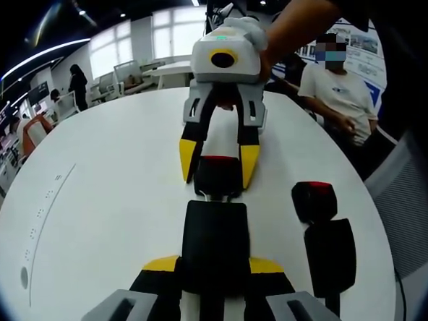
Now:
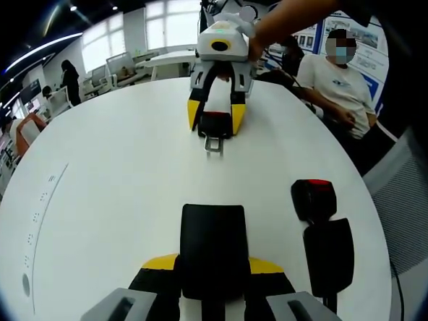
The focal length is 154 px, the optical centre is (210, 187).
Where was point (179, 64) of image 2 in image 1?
[185, 74]
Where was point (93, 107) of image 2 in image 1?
[99, 114]
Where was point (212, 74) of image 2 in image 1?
moved
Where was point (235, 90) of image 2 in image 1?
moved
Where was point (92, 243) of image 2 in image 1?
[95, 239]
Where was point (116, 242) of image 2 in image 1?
[119, 239]
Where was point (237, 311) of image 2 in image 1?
[236, 311]
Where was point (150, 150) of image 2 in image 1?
[156, 155]
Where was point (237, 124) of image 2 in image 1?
moved
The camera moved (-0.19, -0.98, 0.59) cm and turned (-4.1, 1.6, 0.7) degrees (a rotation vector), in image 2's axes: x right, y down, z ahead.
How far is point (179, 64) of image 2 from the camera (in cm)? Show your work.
Same point in image 1: (185, 74)
Lens distortion: too large to triangulate
Depth by eye ≈ 161.8 cm
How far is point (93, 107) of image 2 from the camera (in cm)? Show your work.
Same point in image 1: (99, 114)
Lens distortion: too large to triangulate
Depth by eye ≈ 35.5 cm
